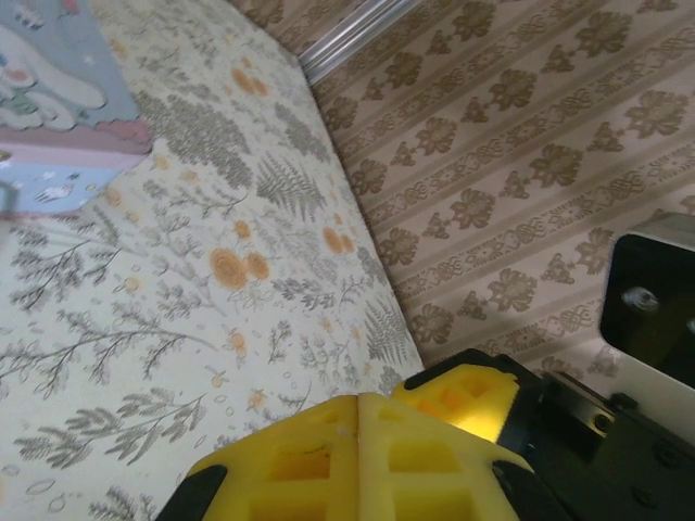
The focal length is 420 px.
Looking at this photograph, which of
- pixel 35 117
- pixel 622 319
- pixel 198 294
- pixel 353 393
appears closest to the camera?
pixel 622 319

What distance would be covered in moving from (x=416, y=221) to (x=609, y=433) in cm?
59.1

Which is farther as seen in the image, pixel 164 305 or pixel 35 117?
pixel 164 305

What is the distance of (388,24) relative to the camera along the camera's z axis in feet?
2.481

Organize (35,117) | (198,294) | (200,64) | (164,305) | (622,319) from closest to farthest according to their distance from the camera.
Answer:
(622,319) → (35,117) → (164,305) → (198,294) → (200,64)

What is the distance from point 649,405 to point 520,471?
110mm

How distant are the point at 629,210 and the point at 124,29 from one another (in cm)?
63.6

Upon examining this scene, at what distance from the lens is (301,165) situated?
58.8 cm

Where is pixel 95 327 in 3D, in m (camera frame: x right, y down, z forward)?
(-0.150, 0.039, 0.246)

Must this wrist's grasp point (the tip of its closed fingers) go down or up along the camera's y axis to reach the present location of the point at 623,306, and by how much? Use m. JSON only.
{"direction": "up", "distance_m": 0.020}

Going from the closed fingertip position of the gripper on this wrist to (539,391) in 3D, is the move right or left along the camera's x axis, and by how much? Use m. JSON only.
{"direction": "right", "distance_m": 0.068}

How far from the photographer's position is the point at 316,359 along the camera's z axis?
416 millimetres

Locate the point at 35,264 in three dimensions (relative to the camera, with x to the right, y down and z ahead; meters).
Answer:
(-0.176, 0.002, 0.233)

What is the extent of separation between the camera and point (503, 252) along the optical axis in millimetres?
645

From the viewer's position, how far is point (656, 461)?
0.125 meters

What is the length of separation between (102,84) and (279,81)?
18.43 inches

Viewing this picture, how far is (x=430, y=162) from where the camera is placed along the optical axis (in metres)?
0.709

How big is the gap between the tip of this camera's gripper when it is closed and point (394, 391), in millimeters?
54

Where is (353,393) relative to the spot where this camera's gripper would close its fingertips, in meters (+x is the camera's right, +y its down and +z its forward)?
(0.001, 0.105, 0.351)

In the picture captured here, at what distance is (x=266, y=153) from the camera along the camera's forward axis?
521 mm

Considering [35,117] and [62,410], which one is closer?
[35,117]

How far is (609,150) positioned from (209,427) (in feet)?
2.005

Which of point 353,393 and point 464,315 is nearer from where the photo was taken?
point 353,393

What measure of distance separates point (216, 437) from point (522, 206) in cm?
53.7

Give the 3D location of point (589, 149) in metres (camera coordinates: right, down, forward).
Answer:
(0.340, -0.160, 0.599)

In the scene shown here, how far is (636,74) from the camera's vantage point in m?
0.577

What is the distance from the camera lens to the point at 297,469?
73 mm
